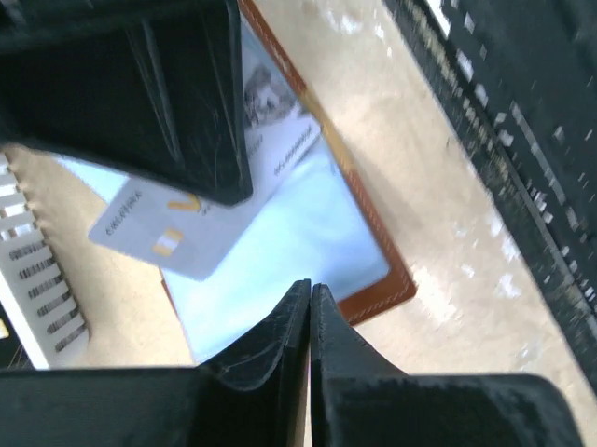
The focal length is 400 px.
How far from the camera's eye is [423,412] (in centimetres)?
3.0

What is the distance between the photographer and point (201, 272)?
17.7cm

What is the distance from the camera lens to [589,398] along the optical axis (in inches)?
7.31

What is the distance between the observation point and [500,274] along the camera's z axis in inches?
7.05

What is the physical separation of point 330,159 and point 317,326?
0.088 metres

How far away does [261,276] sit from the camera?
177mm

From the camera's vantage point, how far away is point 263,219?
175mm

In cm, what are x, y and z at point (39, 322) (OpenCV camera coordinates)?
(-11.6, 4.5, 18.9)

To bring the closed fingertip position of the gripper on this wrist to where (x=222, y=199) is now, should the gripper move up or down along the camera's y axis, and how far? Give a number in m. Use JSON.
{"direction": "up", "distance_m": 0.035}

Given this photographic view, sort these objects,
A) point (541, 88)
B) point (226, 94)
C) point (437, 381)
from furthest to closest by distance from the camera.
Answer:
1. point (541, 88)
2. point (226, 94)
3. point (437, 381)

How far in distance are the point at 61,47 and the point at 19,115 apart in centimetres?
1.8

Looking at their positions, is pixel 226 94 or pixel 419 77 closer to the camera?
pixel 226 94

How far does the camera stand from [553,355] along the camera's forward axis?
0.603 feet

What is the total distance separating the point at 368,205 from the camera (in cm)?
17.6

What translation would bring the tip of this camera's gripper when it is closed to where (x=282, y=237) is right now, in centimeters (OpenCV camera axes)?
(-1.2, -2.0, 2.5)

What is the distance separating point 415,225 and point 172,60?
12.0cm

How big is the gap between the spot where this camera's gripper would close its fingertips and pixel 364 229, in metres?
0.037

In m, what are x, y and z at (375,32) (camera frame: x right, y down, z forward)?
(0.032, -0.080, 0.164)

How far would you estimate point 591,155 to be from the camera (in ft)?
0.511

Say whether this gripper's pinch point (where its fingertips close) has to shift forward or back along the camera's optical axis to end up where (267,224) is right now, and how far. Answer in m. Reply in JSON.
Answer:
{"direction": "forward", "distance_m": 0.027}

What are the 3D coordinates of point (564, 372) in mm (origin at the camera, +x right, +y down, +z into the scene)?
(131, 73, 185)

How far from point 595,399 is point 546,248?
0.086m

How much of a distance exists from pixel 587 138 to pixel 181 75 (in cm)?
15.7

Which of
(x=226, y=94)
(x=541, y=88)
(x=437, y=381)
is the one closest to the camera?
(x=437, y=381)

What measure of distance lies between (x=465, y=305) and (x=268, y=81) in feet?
0.442

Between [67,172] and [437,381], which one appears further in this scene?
[67,172]
